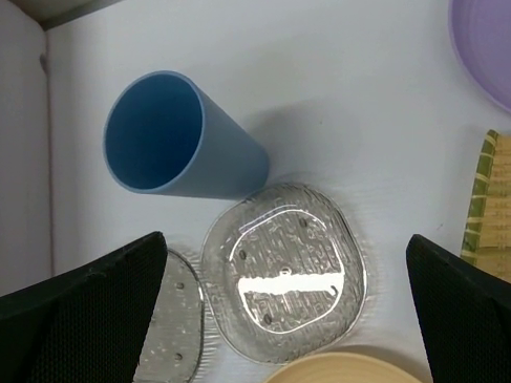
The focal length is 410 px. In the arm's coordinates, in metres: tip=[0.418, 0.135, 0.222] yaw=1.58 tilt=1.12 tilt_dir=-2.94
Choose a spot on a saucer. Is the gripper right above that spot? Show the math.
Saucer: at (302, 309)
Going straight down, the gripper lands at: (389, 262)
Offset right in the picture ~ -0.074 m
Offset up in the picture ~ -0.038 m
Picture right, in the arm's axes = (cos(yaw), sin(yaw)) = (cos(1.58), sin(1.58)) = (-0.009, 1.000)
Picture up, in the arm's axes = (-sin(yaw), cos(yaw)) = (-1.000, -0.009)
Move = offset right * picture right + offset up * picture up = -0.074 * (-0.009, 1.000) + (-0.038) * (-1.000, -0.009) = (0.039, -0.074) m
Target = tip + move = (0.418, 0.135) + (0.039, -0.074) = (0.457, 0.061) m
Length of the move = sqrt(0.039**2 + (-0.074)**2) = 0.084 m
Lined up (within 0.02 m)? 0.084 >= 0.02, so no
